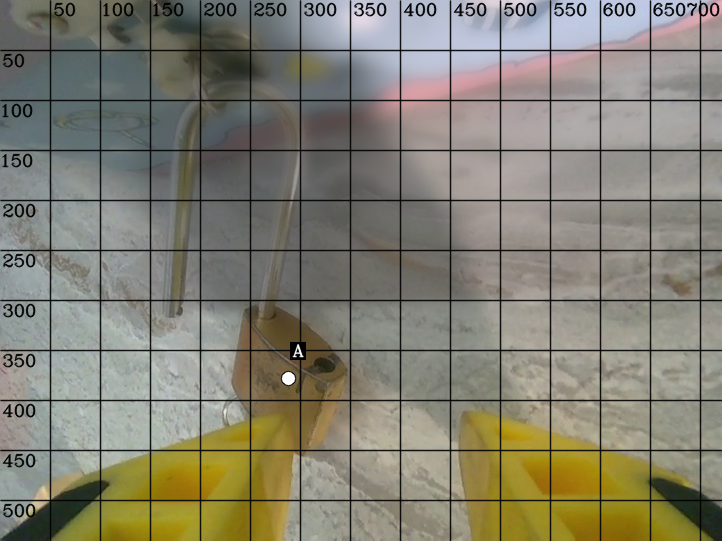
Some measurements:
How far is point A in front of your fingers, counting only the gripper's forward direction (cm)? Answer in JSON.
{"value_cm": 1.0}
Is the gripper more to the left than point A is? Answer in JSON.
{"value": false}
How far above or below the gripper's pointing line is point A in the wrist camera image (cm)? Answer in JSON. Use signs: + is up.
{"up_cm": 0.8}
